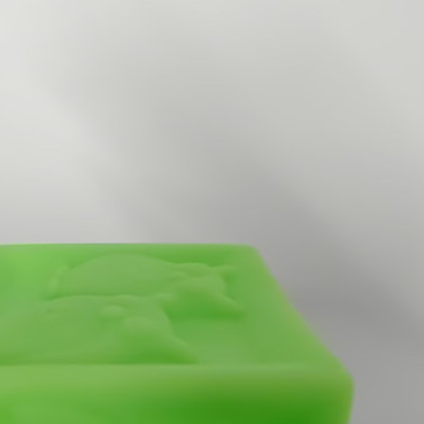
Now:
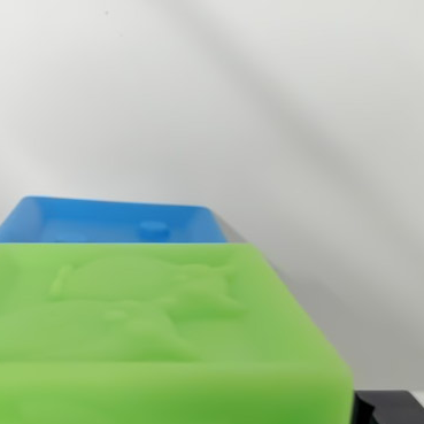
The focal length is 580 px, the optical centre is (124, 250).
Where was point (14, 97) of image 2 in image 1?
hidden
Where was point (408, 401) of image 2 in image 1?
out of view
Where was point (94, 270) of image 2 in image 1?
moved
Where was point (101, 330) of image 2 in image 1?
moved
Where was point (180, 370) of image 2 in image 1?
moved
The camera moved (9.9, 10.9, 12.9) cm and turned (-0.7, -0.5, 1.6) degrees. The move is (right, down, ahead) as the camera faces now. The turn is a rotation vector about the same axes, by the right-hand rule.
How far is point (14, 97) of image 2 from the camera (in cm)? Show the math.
Match in image 1: hidden, so can't triangulate
Depth by eye ~ 15.2 cm
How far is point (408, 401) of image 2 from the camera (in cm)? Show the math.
Match in image 1: out of view, so can't triangulate
Depth by eye ~ 10.2 cm
